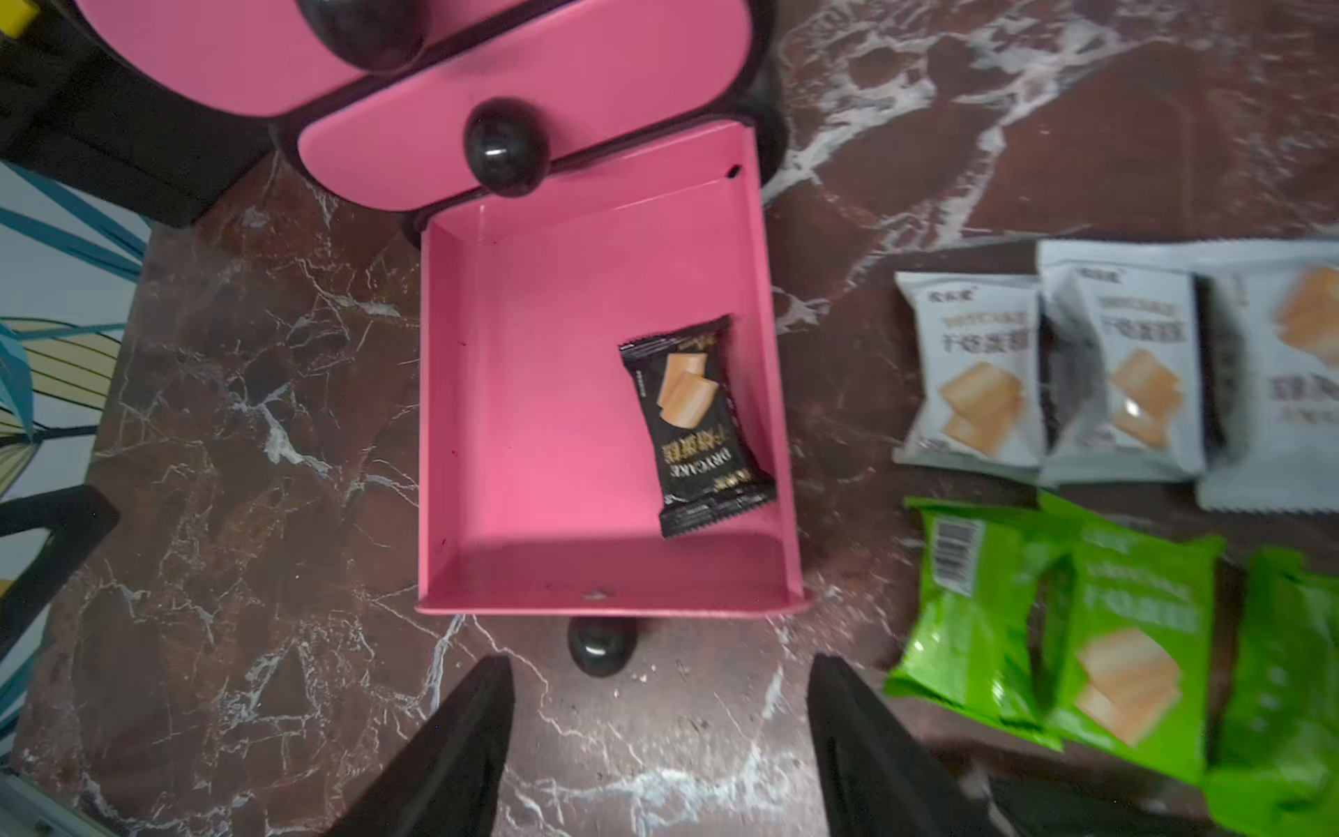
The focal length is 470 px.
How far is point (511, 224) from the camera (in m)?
0.254
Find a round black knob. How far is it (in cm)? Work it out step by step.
Pixel: (504, 134)
Edge pixels: (466, 156), (546, 140)
Size in pixels = √((546 - 466)² + (156 - 140)²) = 82 px
Real size ≈ 2.9 cm
Distance from the camera = focal length × real size / size in pixels = 470 × 2.9 / 82 = 16.6 cm
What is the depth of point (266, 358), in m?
0.341
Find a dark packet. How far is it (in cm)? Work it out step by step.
Pixel: (713, 480)
Edge pixels: (672, 332), (721, 519)
Size in pixels = √((721 - 672)² + (519 - 332)²) = 193 px
Real size ≈ 8.0 cm
Distance from the camera = focal length × real size / size in pixels = 470 × 8.0 / 193 = 19.5 cm
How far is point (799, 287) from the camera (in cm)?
22.4
